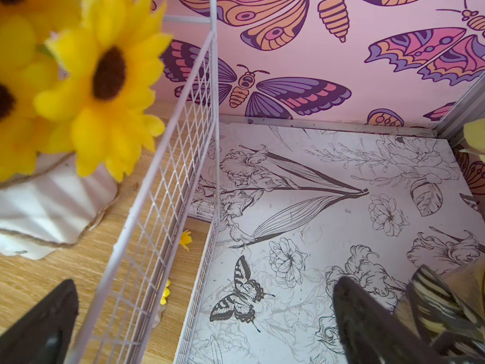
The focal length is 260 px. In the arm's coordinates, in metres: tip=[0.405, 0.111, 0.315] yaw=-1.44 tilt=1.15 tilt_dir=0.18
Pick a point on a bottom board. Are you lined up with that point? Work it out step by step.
Bottom board: at (335, 204)
Going straight down, the gripper lands at: (228, 350)
Error right in the picture ≈ 0.186 m
Error up in the picture ≈ 0.183 m
Picture right, in the arm's axes = (cos(yaw), sin(yaw)) = (cos(-1.44), sin(-1.44)) = (0.130, -0.991)
Picture up, in the arm's axes = (-sin(yaw), cos(yaw)) = (0.991, 0.130)
Move = error right · picture right + error up · picture up = 0.186 · (0.130, -0.991) + 0.183 · (0.991, 0.130) = (0.206, -0.161) m
Target = tip + move = (0.405, 0.111) + (0.206, -0.161) = (0.611, -0.050) m
Length of the move = √(0.206² + (-0.161)²) = 0.261 m
Lined up (within 0.02 m)? 0.261 ≥ 0.02, so no
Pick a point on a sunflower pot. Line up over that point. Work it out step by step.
Sunflower pot: at (30, 215)
Going straight down, the gripper lands at: (228, 350)
Error right in the picture ≈ -0.090 m
Error up in the picture ≈ 0.035 m
Picture right, in the arm's axes = (cos(yaw), sin(yaw)) = (cos(-1.44), sin(-1.44)) = (0.130, -0.991)
Picture up, in the arm's axes = (-sin(yaw), cos(yaw)) = (0.991, 0.130)
Move = error right · picture right + error up · picture up = -0.090 · (0.130, -0.991) + 0.035 · (0.991, 0.130) = (0.023, 0.094) m
Target = tip + move = (0.405, 0.111) + (0.023, 0.094) = (0.428, 0.205) m
Length of the move = √(0.023² + 0.094²) = 0.097 m
Lined up already (within 0.02 m)? 0.097 ≥ 0.02, so no
